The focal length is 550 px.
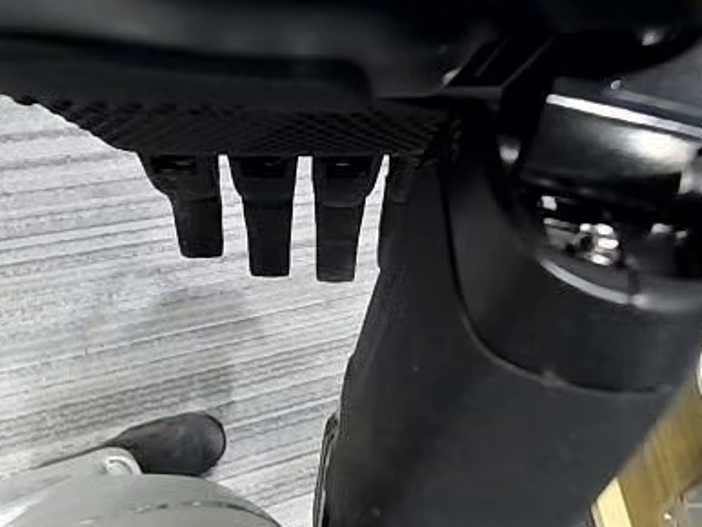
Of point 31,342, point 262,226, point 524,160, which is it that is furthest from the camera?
point 31,342

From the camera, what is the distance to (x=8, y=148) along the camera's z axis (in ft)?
1.807

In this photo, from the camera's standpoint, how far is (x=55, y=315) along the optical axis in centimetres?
54.4

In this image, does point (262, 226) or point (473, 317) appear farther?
point (262, 226)

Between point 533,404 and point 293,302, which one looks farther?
point 293,302

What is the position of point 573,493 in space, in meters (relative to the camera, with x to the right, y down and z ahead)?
(0.028, 0.029, 0.072)

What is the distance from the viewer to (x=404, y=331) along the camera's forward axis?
0.073 m

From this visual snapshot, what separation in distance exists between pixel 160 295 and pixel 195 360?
0.257ft

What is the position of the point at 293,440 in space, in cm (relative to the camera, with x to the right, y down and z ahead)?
(-6.3, 19.2, 59.7)

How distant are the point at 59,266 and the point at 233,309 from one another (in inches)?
7.21

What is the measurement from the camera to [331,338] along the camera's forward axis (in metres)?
0.626

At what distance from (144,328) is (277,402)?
0.531 ft

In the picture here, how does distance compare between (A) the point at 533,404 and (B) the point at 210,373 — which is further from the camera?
(B) the point at 210,373

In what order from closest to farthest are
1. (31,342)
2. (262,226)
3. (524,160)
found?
(524,160), (262,226), (31,342)

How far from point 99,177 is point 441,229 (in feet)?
1.917

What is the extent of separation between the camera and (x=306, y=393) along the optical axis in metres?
0.608

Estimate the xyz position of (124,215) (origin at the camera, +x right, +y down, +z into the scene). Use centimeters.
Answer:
(-24.2, -5.1, 57.4)

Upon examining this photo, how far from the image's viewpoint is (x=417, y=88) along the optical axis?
63 millimetres

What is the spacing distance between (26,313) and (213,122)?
55.6 centimetres

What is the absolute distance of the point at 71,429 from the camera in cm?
53.6

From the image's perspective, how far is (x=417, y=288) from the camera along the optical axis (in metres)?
0.070

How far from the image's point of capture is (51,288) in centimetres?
54.6

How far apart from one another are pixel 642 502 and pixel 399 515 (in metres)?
0.640
